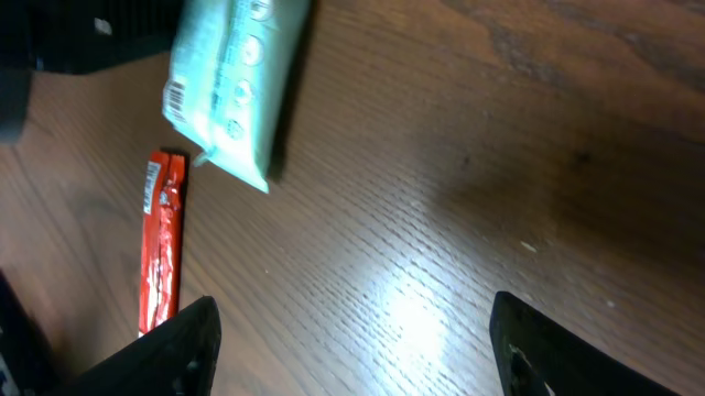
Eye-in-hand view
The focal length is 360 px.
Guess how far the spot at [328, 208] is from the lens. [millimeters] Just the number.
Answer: 170
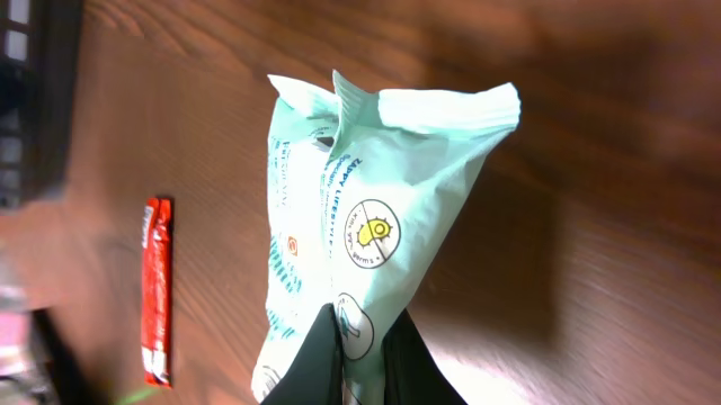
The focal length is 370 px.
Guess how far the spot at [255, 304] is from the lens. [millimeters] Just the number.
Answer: 230
